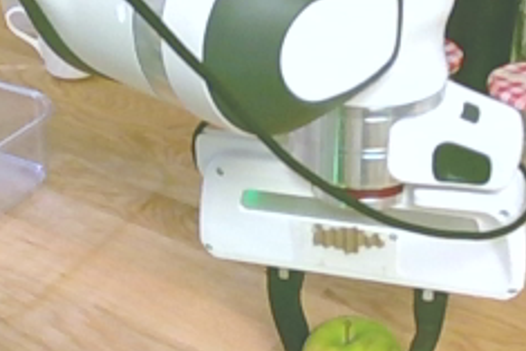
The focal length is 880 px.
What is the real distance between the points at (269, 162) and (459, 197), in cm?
11.1
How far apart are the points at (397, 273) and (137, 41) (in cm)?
21.7
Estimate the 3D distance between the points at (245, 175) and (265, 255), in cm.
5.6
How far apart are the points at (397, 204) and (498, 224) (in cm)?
5.7
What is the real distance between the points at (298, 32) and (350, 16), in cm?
2.9
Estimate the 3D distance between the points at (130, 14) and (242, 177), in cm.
15.3
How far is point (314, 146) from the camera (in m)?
0.47
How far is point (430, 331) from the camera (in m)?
0.55
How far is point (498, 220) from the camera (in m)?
0.48
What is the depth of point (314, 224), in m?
0.52
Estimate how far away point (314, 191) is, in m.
0.51
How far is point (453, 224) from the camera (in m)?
0.50
